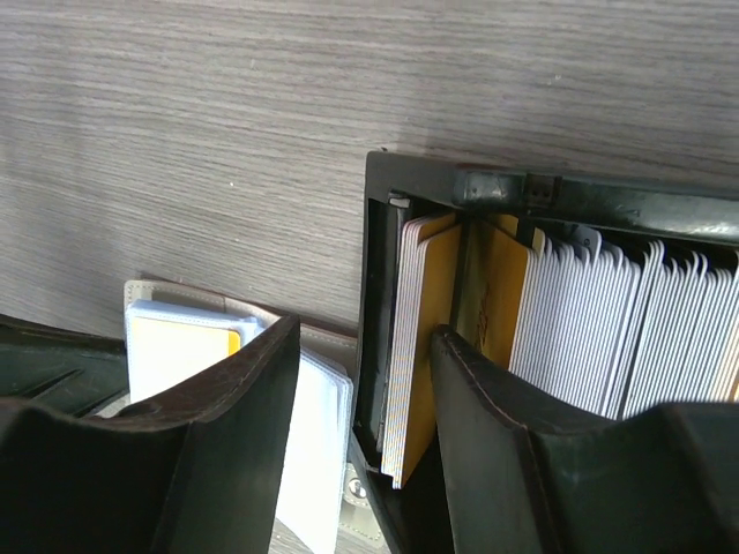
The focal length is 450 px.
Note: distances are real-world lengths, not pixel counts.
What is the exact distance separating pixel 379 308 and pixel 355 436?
53 mm

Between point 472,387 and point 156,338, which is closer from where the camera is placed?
point 472,387

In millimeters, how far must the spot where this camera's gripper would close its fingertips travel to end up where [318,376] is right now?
40

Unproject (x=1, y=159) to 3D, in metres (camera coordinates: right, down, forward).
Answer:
(-0.212, -0.067, 0.257)

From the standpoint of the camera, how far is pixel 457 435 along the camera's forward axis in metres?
0.100

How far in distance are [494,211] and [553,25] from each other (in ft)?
0.298

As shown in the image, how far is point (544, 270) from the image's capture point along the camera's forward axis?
4.57 inches

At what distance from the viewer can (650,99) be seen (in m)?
0.143

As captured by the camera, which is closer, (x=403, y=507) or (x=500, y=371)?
(x=500, y=371)

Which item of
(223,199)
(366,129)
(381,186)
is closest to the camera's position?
(381,186)

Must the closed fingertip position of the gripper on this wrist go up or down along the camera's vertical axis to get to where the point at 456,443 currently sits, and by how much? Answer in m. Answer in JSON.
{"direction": "down", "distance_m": 0.019}

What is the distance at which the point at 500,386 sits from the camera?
0.090 m

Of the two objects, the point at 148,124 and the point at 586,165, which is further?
the point at 148,124

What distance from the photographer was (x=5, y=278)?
284 millimetres

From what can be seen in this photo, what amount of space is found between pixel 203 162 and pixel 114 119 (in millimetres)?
56

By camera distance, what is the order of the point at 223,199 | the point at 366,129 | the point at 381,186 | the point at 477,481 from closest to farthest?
the point at 477,481 < the point at 381,186 < the point at 366,129 < the point at 223,199

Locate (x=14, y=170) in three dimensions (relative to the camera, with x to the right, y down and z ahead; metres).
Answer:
(-0.204, -0.061, 0.255)

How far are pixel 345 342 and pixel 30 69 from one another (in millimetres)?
216

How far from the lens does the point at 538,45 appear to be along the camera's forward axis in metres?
0.150

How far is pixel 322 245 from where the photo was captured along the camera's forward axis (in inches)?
7.80

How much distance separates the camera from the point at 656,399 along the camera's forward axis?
115 millimetres

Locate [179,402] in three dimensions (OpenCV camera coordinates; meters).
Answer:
(-0.034, 0.022, 0.079)

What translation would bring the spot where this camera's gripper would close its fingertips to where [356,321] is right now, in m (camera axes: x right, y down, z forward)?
(-0.004, 0.002, 0.052)

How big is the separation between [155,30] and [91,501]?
0.215 metres

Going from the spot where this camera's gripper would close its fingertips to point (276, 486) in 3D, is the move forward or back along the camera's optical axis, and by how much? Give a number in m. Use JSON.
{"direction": "back", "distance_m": 0.035}

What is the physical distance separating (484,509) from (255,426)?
0.047 metres

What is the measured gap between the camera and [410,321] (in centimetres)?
13.4
